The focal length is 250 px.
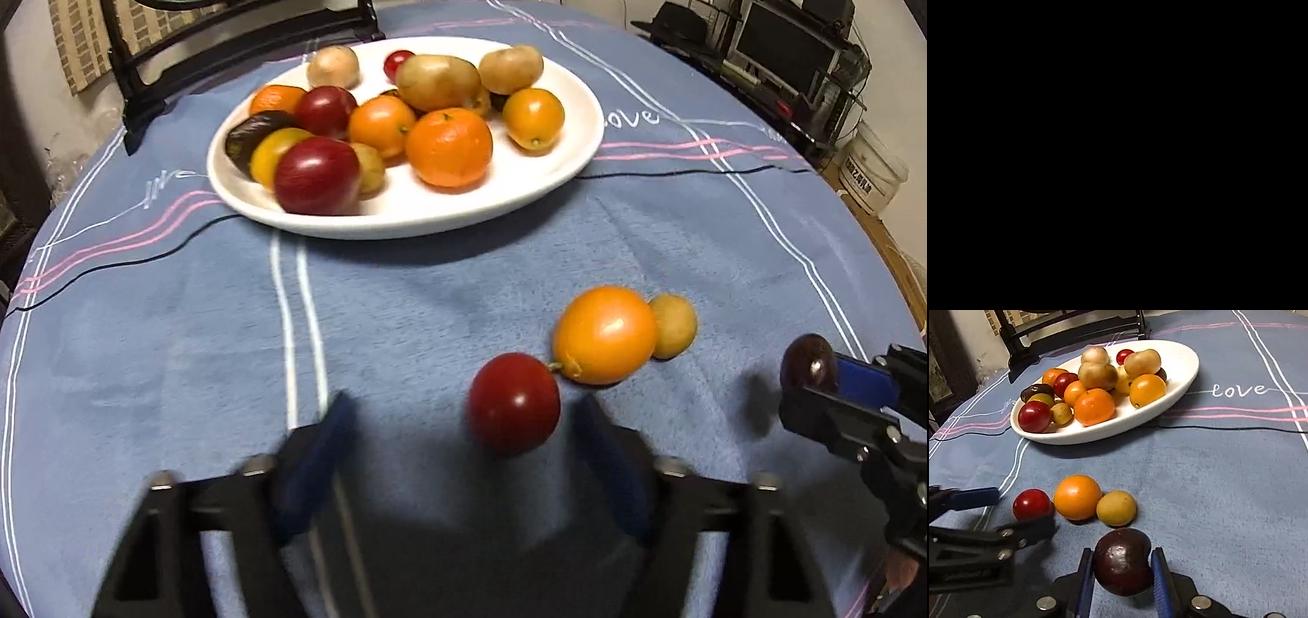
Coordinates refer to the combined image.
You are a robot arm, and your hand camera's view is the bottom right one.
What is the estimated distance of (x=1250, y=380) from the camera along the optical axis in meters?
0.261

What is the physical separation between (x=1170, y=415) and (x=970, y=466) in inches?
11.02

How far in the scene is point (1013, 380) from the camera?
572 millimetres

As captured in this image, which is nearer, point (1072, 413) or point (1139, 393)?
point (1139, 393)

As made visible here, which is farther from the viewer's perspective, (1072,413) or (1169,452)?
(1072,413)

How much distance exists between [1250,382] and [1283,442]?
0.356 feet

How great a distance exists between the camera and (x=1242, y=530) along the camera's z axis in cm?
14.4

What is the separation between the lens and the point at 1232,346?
0.345m

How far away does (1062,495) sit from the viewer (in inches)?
7.05

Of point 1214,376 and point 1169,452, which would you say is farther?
point 1214,376

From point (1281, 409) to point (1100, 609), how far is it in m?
0.238

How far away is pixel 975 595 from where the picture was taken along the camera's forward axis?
0.163m

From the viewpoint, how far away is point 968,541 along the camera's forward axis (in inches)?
4.55

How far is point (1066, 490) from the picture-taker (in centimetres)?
18.0

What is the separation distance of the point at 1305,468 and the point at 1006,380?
0.659m

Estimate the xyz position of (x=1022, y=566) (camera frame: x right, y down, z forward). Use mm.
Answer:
(-76, 78, 173)

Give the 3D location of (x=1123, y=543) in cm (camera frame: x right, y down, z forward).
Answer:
(0.2, 3.7, 11.2)
